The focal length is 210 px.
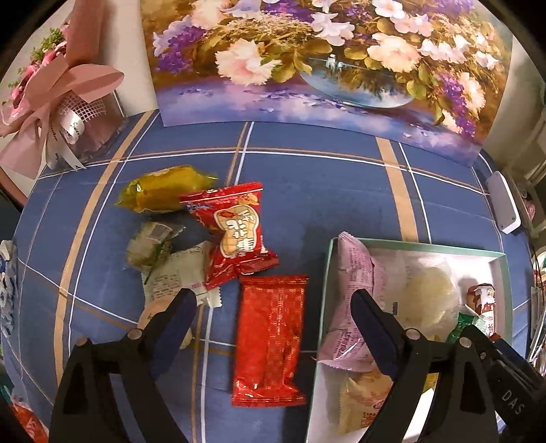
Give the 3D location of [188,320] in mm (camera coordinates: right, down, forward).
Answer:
(-42, 43, 92)

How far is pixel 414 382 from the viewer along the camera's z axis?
0.137 feet

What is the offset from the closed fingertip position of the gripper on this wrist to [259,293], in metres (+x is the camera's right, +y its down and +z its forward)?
(-0.010, 0.015, 0.039)

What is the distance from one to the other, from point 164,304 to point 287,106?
0.938 feet

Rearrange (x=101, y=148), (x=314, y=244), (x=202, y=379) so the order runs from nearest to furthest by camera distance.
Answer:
(x=202, y=379), (x=314, y=244), (x=101, y=148)

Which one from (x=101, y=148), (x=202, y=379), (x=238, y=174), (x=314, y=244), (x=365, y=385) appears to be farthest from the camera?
(x=101, y=148)

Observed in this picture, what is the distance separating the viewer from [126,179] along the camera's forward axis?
245 mm

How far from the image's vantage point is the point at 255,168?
241 mm

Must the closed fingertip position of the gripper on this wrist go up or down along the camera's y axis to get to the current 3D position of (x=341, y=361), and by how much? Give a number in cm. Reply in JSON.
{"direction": "down", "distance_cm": 5.3}

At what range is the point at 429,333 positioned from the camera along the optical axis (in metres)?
0.14

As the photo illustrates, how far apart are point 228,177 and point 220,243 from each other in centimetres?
11.5

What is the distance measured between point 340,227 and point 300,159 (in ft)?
0.33

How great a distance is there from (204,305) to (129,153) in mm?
283

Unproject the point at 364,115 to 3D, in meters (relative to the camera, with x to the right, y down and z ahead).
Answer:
(0.135, -0.172, 0.248)

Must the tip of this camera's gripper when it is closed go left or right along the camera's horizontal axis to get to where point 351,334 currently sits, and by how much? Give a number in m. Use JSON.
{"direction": "right", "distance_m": 0.054}

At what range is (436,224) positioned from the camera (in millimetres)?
206

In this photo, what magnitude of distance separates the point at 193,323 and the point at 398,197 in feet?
0.87

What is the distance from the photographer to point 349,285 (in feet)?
0.45

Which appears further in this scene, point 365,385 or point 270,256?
point 270,256

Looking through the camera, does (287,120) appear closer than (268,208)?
No

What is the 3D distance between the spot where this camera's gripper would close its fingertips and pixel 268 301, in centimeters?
4.1

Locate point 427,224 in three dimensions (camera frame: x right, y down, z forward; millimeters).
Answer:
(191, -11, 206)

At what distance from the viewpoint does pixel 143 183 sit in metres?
0.18

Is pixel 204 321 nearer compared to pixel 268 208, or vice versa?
pixel 204 321

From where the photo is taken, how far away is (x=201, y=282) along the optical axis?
6.49 inches

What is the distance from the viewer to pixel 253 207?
16.9 cm

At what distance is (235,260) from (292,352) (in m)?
0.09
